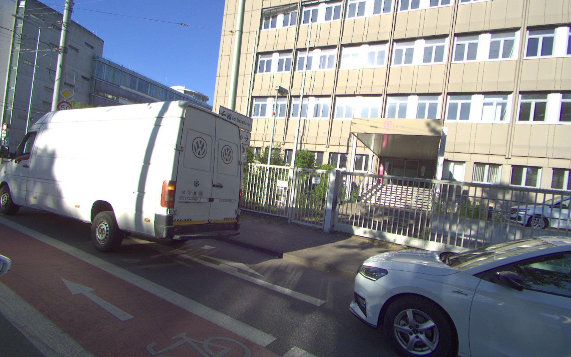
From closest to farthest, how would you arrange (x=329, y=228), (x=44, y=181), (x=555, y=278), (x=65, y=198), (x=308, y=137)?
(x=555, y=278), (x=65, y=198), (x=44, y=181), (x=329, y=228), (x=308, y=137)

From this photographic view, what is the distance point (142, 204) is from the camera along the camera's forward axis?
4586 millimetres

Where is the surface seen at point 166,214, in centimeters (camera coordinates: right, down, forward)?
(-179, 41, 439)

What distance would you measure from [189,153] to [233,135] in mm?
1204

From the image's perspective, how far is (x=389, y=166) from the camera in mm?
25872

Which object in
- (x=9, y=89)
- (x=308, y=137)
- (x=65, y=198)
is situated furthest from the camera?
(x=9, y=89)

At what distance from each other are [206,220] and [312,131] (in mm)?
24635

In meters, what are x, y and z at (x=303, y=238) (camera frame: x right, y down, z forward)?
(0.47, 1.42, 8.37)

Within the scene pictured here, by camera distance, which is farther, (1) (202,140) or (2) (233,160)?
(2) (233,160)

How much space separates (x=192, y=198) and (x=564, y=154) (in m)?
26.1

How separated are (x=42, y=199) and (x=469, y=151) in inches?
1011

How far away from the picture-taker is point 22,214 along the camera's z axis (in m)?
7.40

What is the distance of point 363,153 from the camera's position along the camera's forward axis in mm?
26416

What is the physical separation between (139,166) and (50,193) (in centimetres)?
276

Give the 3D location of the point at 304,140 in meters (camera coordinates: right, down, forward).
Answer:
(1.71, -4.33, 28.88)

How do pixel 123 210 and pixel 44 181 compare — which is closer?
pixel 123 210

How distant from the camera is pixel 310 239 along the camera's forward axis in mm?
8261

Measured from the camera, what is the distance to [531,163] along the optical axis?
21.1 m

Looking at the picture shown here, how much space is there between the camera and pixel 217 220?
210 inches

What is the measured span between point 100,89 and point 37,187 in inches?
2598

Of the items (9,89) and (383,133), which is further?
(9,89)

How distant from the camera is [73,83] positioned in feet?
183

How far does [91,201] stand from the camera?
17.1 feet
